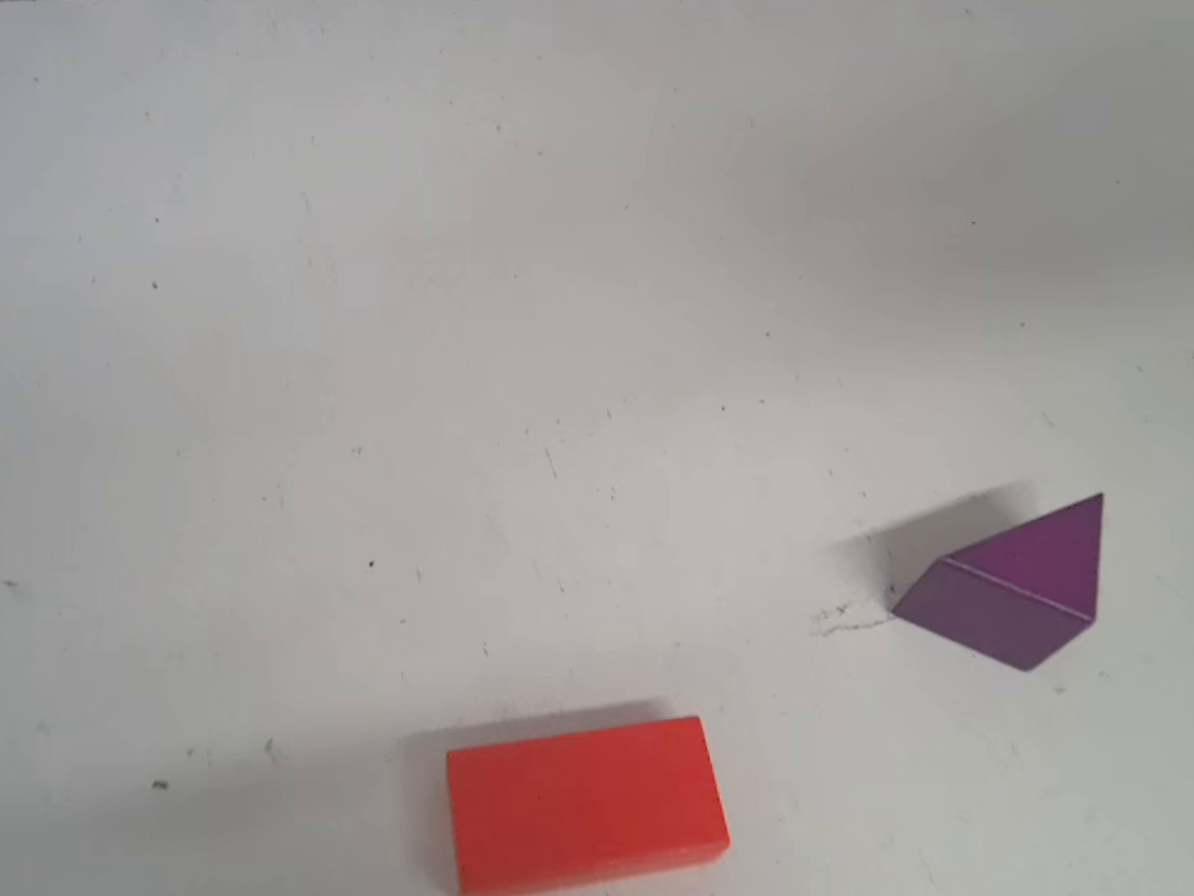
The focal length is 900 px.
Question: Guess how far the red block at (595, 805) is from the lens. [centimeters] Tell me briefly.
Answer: Around 19.8 centimeters.

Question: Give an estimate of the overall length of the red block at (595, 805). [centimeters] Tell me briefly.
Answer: I'd say 5.9 centimeters.

